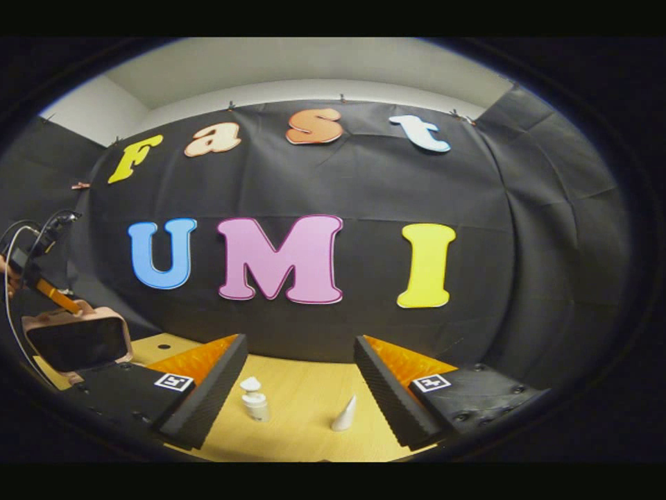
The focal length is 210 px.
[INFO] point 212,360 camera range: 9 cm.
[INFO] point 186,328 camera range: 58 cm.
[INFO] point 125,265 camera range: 50 cm.
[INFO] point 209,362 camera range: 8 cm.
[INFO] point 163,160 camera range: 57 cm.
